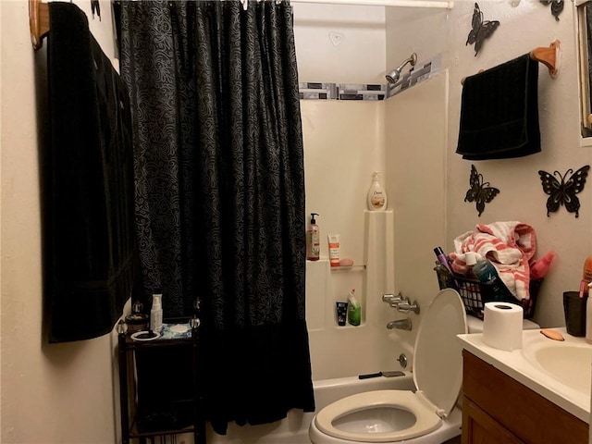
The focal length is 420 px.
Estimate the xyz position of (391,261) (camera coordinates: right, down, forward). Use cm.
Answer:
(57, 23, 249)

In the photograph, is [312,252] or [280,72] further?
[312,252]

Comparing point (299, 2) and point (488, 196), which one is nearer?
point (488, 196)

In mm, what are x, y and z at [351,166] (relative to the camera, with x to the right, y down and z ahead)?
(330, -336, 2506)

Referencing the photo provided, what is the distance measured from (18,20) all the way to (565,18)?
1450mm

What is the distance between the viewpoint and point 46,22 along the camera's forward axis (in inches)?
36.6

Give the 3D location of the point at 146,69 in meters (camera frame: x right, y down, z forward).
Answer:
(-0.65, -0.66, 1.82)

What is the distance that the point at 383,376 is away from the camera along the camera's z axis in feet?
6.80

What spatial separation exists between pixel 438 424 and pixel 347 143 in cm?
155

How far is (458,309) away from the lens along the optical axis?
1543mm

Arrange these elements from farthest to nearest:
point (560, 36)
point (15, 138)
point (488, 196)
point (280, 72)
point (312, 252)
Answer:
point (312, 252) → point (280, 72) → point (488, 196) → point (560, 36) → point (15, 138)

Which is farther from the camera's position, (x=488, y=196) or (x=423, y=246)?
(x=423, y=246)

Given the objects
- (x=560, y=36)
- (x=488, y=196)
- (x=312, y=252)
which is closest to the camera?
(x=560, y=36)

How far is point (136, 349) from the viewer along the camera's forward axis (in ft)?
5.24

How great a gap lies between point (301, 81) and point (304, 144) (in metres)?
0.36

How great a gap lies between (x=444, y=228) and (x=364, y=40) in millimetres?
1290

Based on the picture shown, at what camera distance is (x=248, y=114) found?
1878 millimetres

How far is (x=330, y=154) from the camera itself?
8.12ft

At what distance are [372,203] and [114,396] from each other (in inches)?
65.1

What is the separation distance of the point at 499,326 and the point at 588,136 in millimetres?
596

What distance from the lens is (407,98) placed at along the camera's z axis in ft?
7.41

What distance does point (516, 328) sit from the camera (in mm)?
1041

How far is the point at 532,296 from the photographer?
1377 mm
